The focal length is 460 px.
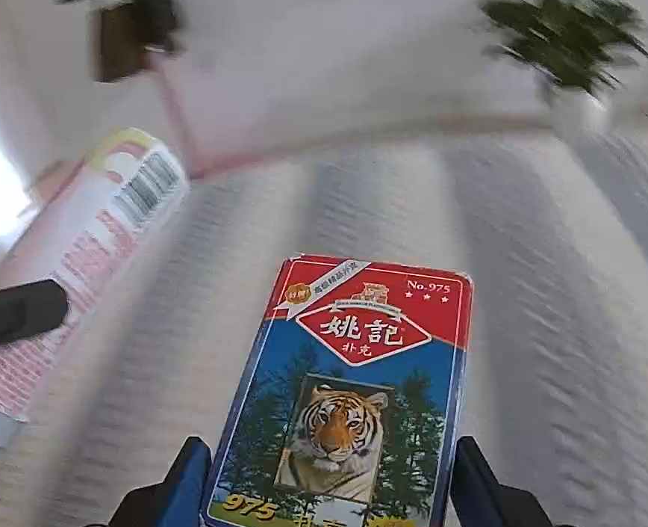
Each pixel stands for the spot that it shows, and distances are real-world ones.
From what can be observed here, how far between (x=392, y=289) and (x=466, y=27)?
1.50 meters

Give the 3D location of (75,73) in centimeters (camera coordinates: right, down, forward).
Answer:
(-96.1, -77.9, 151.2)

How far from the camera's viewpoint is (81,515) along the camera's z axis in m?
0.19

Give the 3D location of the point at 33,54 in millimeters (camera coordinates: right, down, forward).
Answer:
(-1149, -892, 1451)

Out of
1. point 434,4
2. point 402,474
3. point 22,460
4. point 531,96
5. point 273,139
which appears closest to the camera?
point 402,474

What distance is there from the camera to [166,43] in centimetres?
127.5

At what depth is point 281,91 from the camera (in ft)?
5.08

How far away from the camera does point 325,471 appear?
10.6cm

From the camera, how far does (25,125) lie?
107.85 inches

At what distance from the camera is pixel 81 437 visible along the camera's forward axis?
239 mm

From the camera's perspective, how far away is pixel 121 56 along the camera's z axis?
117.5 cm

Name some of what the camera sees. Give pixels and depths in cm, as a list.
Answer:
- playing card box [343,404]: 11.7 cm

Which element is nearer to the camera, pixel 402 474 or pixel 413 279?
pixel 402 474

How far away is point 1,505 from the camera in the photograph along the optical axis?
0.21 meters

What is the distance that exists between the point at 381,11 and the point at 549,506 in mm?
1517

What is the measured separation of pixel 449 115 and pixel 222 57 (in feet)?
2.66

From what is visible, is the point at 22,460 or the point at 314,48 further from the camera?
the point at 314,48

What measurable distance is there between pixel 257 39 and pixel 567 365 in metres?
1.52
